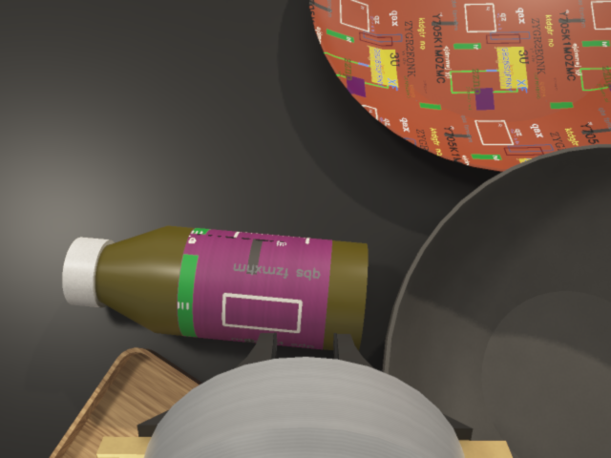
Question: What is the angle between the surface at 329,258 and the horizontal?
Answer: 32 deg.

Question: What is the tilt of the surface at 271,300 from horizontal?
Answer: 17 deg.

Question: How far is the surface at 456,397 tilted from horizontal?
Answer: 26 deg.

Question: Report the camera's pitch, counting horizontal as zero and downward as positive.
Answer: 77 deg.

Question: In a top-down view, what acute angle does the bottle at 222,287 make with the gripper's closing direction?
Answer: 5 deg.

